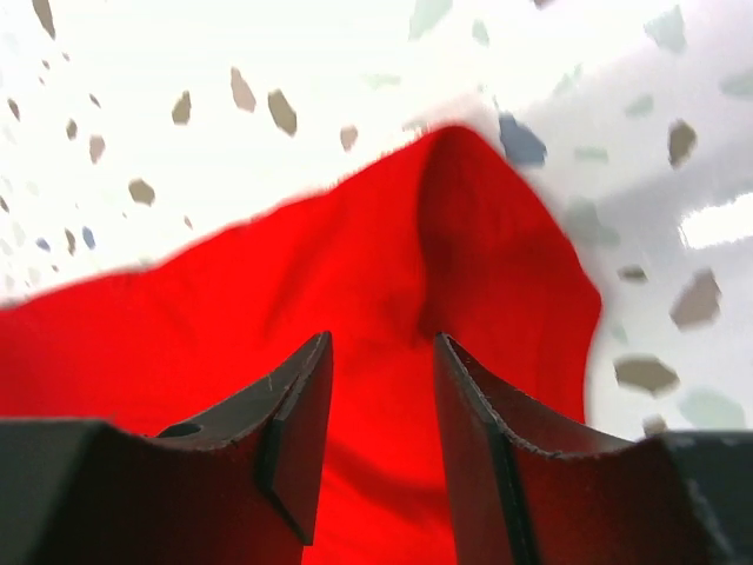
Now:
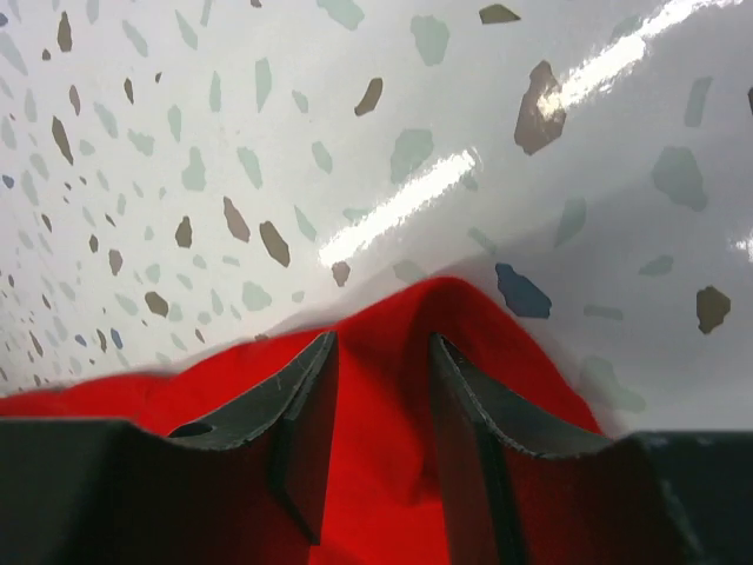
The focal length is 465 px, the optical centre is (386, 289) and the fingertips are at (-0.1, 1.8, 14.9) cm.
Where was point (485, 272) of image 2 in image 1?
[488, 120]
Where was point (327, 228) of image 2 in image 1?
[339, 94]
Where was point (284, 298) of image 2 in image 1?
[285, 169]
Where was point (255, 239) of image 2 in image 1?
[262, 109]
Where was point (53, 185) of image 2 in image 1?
[27, 64]
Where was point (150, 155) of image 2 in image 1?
[149, 25]
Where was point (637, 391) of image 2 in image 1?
[615, 228]
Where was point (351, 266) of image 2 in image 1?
[359, 129]
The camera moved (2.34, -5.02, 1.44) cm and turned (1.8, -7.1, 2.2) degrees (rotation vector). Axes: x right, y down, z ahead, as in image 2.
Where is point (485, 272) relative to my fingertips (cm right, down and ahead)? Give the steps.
Same point in image 1: (488, 120)
Lens distortion: small
With the camera's turn undone = (488, 120) rotated by (-1.8, 7.1, -2.2) degrees = (542, 126)
Shift in y = 126 - 272 = -146 px
Pixels from centre = 126 - 289 = -163 px
Depth = (focal length * move down - pixels from centre * move ahead) / shift = (465 * (-5.02) - (-163) * 1.44) / (-146) = (-2334.3 - (-234.72)) / (-146) = -2099.58 / (-146) = 14.4 cm
Right of the camera = (x - centre x) * depth / focal length = (485 - 386) * 14.4 / 465 = 3.1 cm
Down from the camera = (y - centre y) * depth / focal length = (272 - 289) * 14.4 / 465 = -0.5 cm
From the fingertips = (right, down, depth) - fingertips = (3.1, -0.5, 14.4) - (-0.1, 1.8, 14.9) = (3.2, -2.3, -0.5) cm
Is that point where the fingertips would close? no
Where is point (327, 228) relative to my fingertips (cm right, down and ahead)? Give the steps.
Same point in image 1: (339, 94)
Lens distortion: small
With the camera's turn undone = (339, 94) rotated by (-1.8, 7.1, -2.2) degrees = (390, 113)
Shift in y = 113 - 228 = -115 px
Pixels from centre = 113 - 289 = -176 px
Depth = (focal length * move down - pixels from centre * move ahead) / shift = (465 * (-5.02) - (-176) * 1.44) / (-115) = (-2334.3 - (-253.44)) / (-115) = -2080.86 / (-115) = 18.1 cm
Right of the camera = (x - centre x) * depth / focal length = (327 - 386) * 18.1 / 465 = -2.3 cm
Down from the camera = (y - centre y) * depth / focal length = (228 - 289) * 18.1 / 465 = -2.4 cm
From the fingertips = (right, down, depth) - fingertips = (-2.3, -2.4, 18.1) - (-0.1, 1.8, 14.9) = (-2.2, -4.2, 3.2) cm
Is that point where the fingertips would close? no
